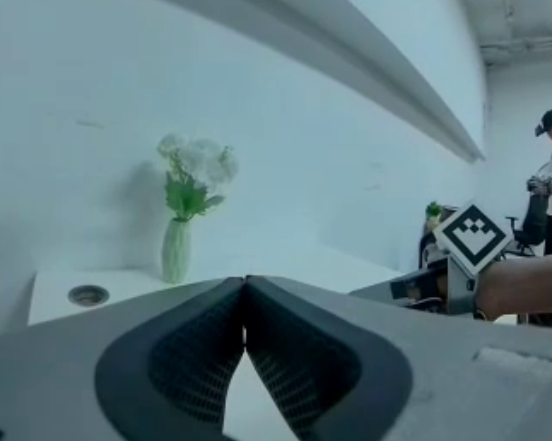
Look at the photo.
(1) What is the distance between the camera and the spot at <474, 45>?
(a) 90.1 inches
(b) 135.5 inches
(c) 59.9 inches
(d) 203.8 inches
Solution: a
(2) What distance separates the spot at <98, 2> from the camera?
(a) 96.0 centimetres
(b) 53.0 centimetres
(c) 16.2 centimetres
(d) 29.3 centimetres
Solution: d
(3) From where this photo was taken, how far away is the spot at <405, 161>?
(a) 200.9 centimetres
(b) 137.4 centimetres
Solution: b
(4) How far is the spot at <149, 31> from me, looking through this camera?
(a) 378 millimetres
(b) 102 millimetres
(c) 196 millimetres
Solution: a
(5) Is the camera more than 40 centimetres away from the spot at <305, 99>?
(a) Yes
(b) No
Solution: a
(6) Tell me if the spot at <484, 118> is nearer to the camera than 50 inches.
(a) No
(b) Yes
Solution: a
